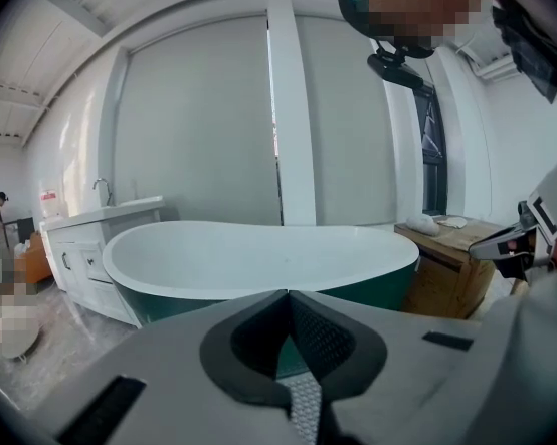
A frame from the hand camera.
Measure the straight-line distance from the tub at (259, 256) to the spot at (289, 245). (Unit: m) 0.187m
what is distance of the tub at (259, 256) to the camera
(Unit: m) 0.895m
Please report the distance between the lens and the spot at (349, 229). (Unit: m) 0.896m
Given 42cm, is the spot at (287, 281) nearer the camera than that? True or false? False
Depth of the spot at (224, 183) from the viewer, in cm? 104.4cm
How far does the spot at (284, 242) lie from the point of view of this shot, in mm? 911mm
